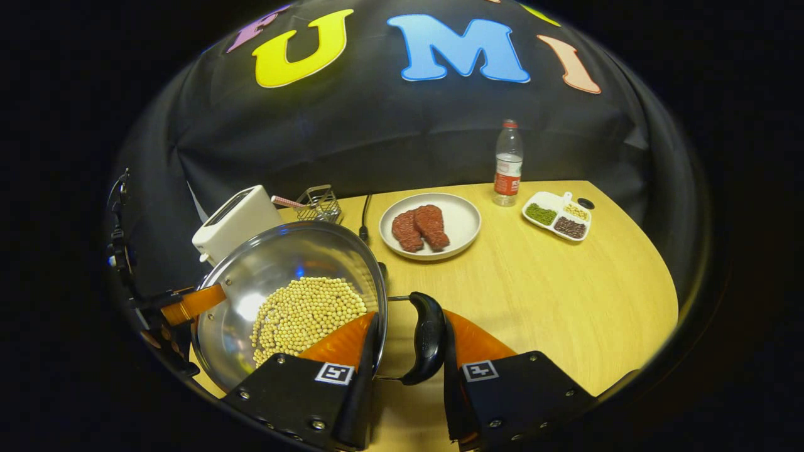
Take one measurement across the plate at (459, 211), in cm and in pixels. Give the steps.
True size ≈ 20.0 cm
Edge pixels: (379, 226), (480, 226)
Apparent size = 480 - 379 = 101 px
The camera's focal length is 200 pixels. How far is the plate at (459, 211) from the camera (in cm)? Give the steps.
Distance from the camera = focal length × true size / apparent size = 200 × 20.0 / 101 = 39.6 cm
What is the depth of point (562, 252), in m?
0.29
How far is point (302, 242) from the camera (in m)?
0.23
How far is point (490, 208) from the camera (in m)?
0.43
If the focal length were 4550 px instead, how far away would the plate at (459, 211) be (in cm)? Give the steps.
Distance from the camera = focal length × true size / apparent size = 4550 × 20.0 / 101 = 901.0 cm
